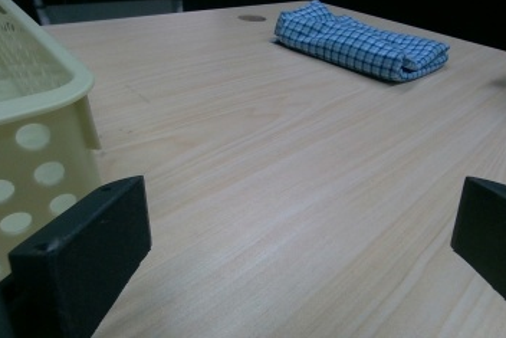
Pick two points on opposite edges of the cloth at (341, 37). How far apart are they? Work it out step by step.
Real size: about 21.3 cm
Edges: (279, 17), (438, 70)
Size in the image = sqrt((438 - 279)^2 + (70 - 17)^2) = 168 px
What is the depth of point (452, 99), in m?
0.324
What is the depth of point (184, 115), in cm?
25.6
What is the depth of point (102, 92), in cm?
27.8
